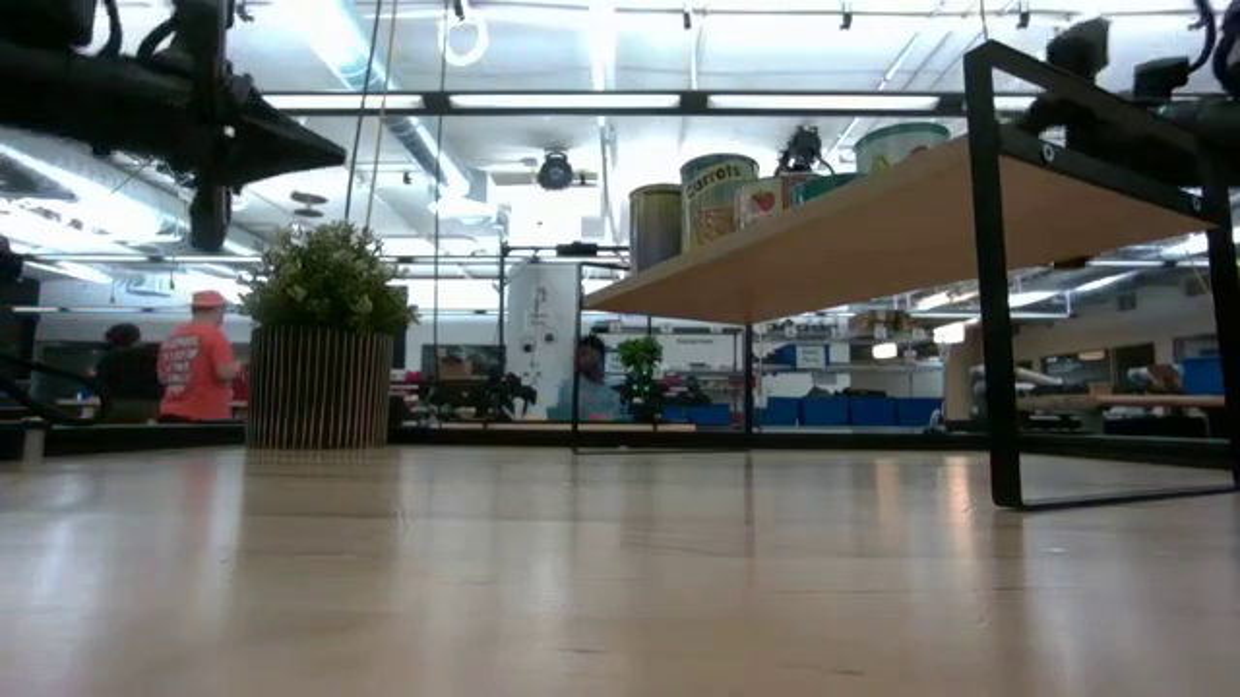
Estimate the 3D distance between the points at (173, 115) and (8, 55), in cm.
8.5
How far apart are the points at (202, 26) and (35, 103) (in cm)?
11.4
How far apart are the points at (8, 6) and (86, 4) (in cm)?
3.8
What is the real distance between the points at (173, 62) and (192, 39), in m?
0.07
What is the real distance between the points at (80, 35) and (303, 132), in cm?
14.2
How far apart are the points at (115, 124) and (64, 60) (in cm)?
4.1
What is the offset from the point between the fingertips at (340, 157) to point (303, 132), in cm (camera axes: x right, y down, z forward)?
-1.9, -1.3, -1.8
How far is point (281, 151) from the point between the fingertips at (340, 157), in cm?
3.9
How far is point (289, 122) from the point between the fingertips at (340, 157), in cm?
3.9
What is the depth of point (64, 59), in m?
0.39
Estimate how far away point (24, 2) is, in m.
0.38
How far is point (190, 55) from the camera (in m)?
0.38
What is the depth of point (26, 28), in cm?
40.0
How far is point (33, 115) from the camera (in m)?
0.39
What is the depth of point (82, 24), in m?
0.41
